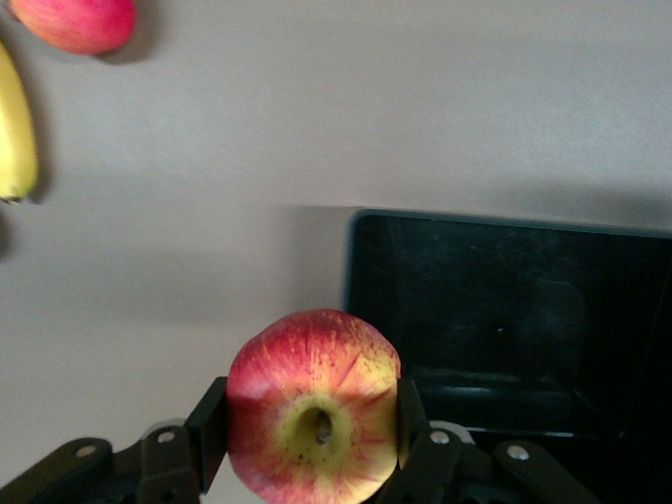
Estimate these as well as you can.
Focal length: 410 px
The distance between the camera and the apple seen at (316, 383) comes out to 5.3 inches.
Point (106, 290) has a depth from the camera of 15.2 inches.
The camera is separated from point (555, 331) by 15.4 inches.
